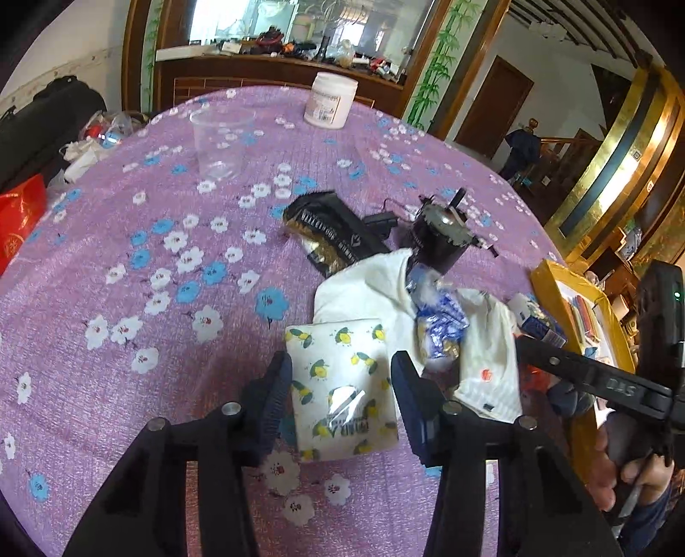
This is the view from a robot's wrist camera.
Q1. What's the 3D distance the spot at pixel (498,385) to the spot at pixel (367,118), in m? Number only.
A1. 0.623

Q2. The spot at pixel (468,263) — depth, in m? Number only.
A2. 0.293

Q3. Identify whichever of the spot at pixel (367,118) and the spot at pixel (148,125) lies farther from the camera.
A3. spot at pixel (367,118)

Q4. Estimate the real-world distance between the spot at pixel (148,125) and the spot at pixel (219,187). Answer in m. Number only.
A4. 0.267

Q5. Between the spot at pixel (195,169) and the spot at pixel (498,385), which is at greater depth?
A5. spot at pixel (195,169)

